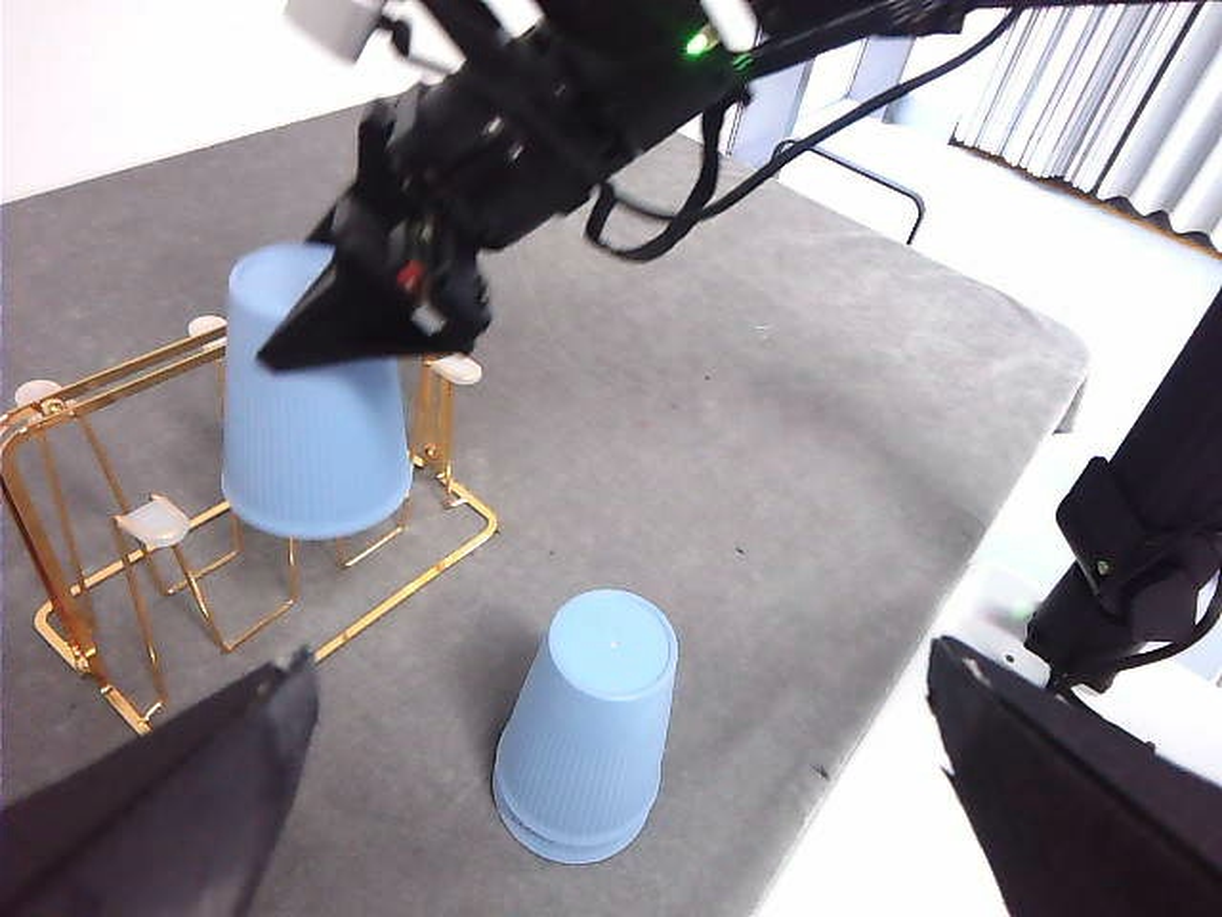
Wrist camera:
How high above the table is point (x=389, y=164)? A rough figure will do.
283 mm

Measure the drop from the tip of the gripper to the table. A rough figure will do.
334 mm

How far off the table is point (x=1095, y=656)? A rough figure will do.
38 mm

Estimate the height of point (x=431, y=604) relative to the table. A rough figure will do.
0 mm

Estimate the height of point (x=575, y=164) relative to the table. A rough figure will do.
301 mm

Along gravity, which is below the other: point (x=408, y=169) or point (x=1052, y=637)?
point (x=1052, y=637)

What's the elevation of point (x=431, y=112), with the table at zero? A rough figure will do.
304 mm

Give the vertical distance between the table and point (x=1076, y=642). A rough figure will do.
37 mm

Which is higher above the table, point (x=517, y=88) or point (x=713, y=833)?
point (x=517, y=88)

